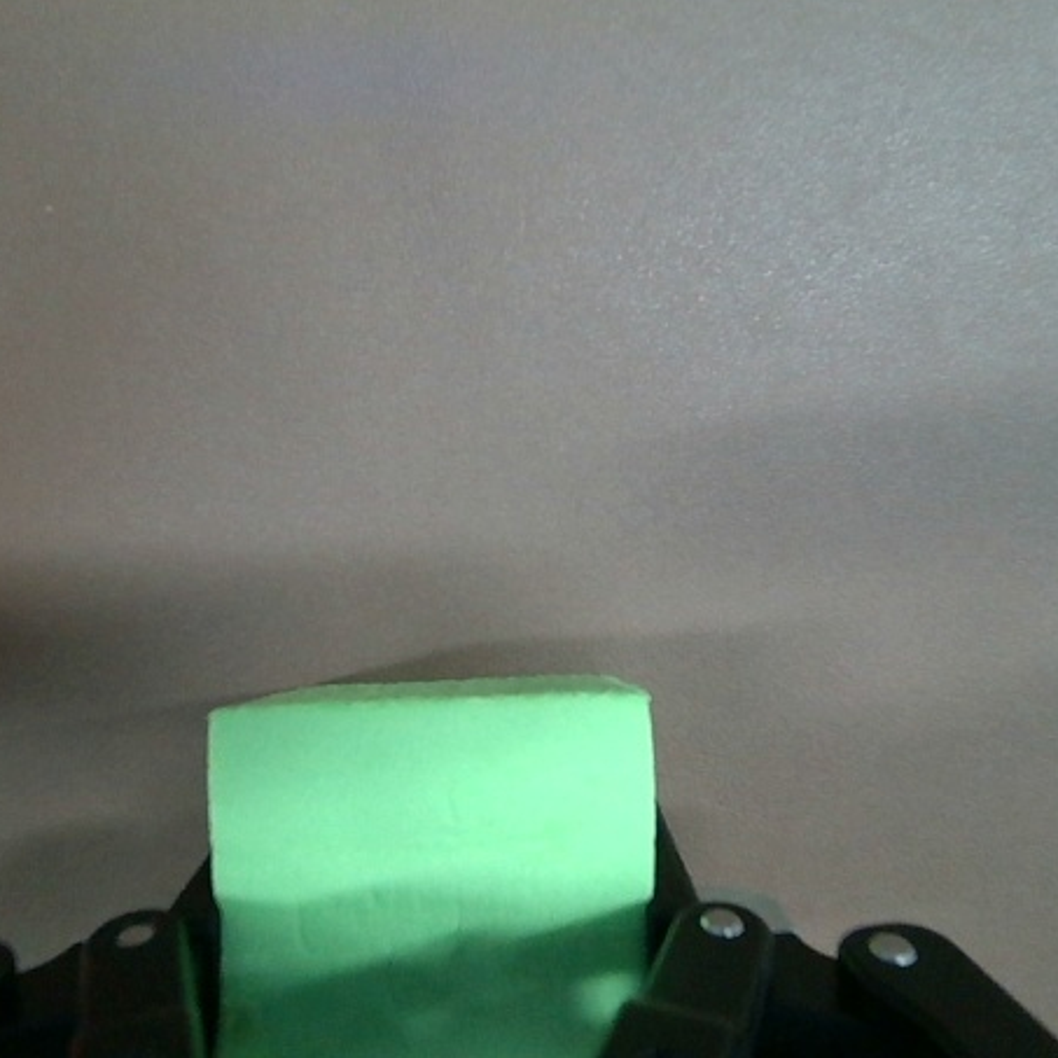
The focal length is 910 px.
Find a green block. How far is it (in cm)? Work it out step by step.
Location: (430, 848)
Edge pixels: (213, 867), (652, 867)
Span in pixels = 652 − 213 = 439 px
Real span ≈ 5.7 cm
Distance from the camera = focal length × real span / span in pixels = 910 × 5.7 / 439 = 11.8 cm
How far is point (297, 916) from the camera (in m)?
0.114
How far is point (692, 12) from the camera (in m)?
0.167
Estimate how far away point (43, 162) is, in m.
0.168
